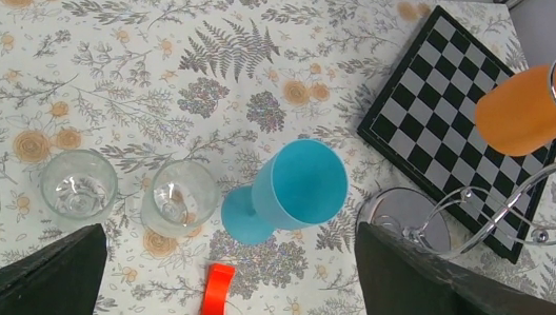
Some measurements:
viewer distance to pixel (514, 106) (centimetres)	49.3
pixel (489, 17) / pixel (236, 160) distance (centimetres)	60.6
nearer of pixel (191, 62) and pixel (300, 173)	pixel (300, 173)
